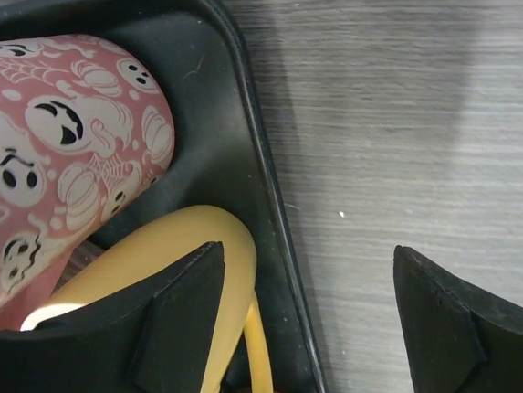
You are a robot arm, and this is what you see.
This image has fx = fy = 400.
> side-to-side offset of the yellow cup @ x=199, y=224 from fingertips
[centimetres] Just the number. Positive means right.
-5.7
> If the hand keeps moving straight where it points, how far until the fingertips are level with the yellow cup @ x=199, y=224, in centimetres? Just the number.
4.1
